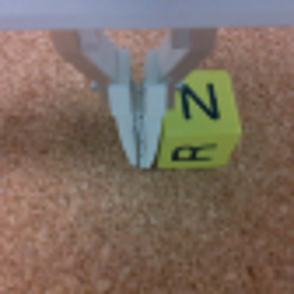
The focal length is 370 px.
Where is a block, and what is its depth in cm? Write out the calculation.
Location: (204, 127)
Opposite edges: (199, 71), (199, 166)
Apparent span = 166 - 71 = 95 px
Real span ≈ 4.5 cm
Distance from the camera = focal length × real span / apparent span = 370 × 4.5 / 95 = 17.5 cm
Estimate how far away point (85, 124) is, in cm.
19.8
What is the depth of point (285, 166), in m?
0.191
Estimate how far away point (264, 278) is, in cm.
16.3
